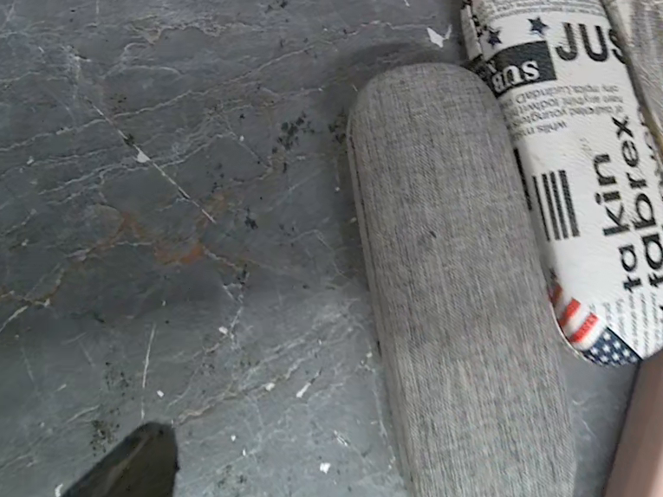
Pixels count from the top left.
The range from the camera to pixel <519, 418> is twenty centimetres.
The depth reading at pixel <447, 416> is twenty centimetres.
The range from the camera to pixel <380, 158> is twenty centimetres.
